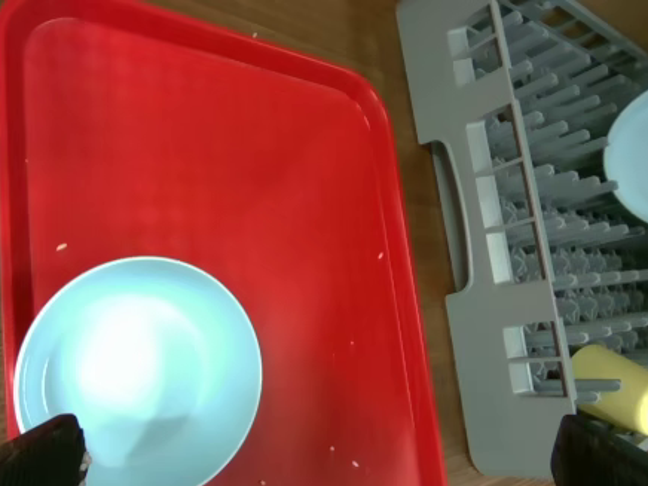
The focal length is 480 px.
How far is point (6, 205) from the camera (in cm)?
23.9
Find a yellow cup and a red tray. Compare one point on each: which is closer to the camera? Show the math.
Yellow cup: pixel (641, 407), depth ≈ 44.5 cm
Red tray: pixel (195, 146), depth ≈ 32.4 cm
Depths: 32.4 < 44.5
Closer: red tray
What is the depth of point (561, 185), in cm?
50.9
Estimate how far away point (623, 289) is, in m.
0.660
